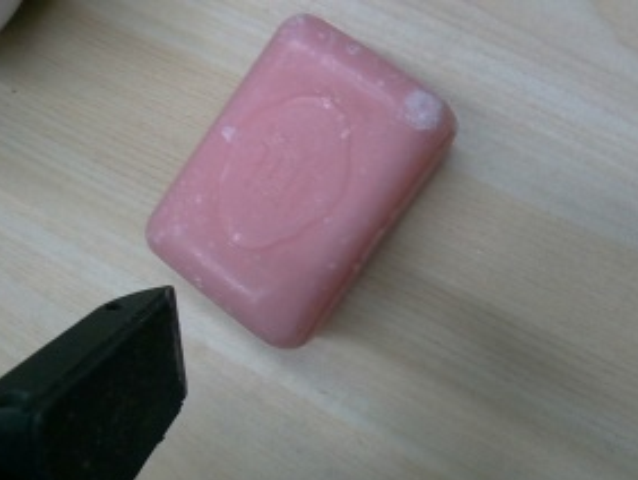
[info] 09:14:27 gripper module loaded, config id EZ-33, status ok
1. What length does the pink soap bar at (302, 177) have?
75 millimetres
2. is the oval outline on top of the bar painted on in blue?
no, it's molded into the surface and is the same color as the bar.
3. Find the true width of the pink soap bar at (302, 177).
52 millimetres
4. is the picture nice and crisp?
not really, it's a bit soft and grainy with dim lighting.
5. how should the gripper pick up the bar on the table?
grip it gently across its narrower sides
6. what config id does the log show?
EZ-33
